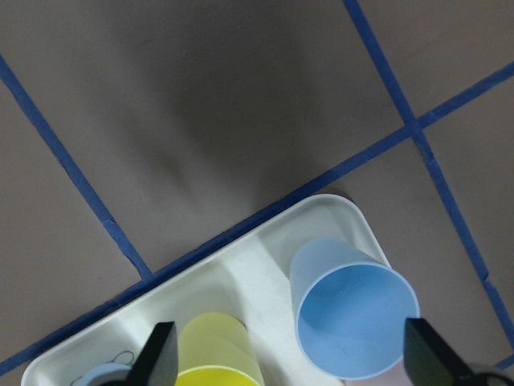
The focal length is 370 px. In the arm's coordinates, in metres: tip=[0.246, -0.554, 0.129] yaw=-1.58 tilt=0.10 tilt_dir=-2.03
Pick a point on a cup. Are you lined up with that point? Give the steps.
Cup: pixel (352, 303)
Going straight down, the gripper lands at: (261, 241)
Error right in the image ≈ 0.066 m
Error up in the image ≈ -0.045 m
Image right, in the arm's axes = (cos(yaw), sin(yaw)) = (cos(-1.58), sin(-1.58)) = (-0.009, -1.000)
Image up, in the arm's axes = (-sin(yaw), cos(yaw)) = (1.000, -0.009)
Move = error right * image right + error up * image up = 0.066 * (-0.009, -1.000) + (-0.045) * (1.000, -0.009) = (-0.046, -0.066) m
New position = tip + move = (0.246, -0.554) + (-0.046, -0.066) = (0.200, -0.620) m
Length of the move = sqrt((-0.046)^2 + (-0.066)^2) = 0.080 m
Lined up (within 0.02 m)? 0.080 >= 0.02, so no
